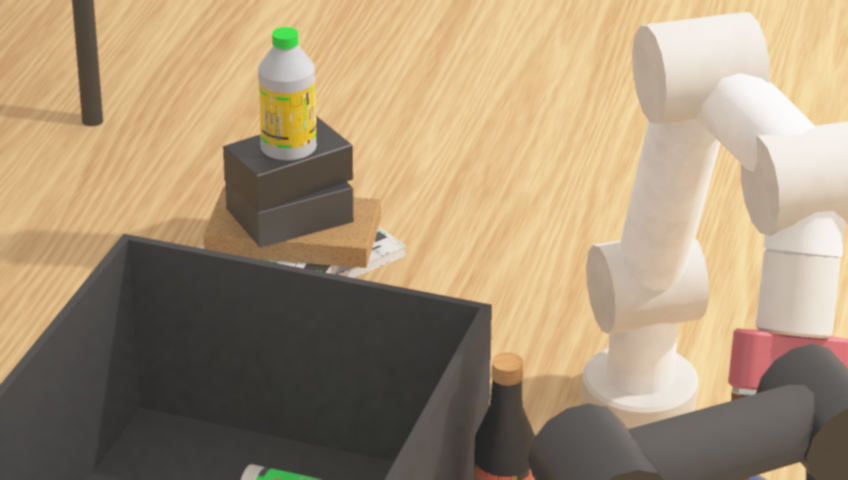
The bottle at (504, 426) and the box at (287, 176) sit about 0.6 m from each other.
Looking through the camera, the spot at (768, 131) is about 2.2 m away.
The distance between the lens and the bottle at (504, 426) is 2.3 m.
From the lens, the box at (287, 176) is about 2.7 m away.
The spot at (201, 233) has a depth from the camera of 2.9 m.
The distance of the spot at (258, 396) from the spot at (768, 131) is about 0.6 m.
The camera is separated from the spot at (547, 406) by 2.6 m.
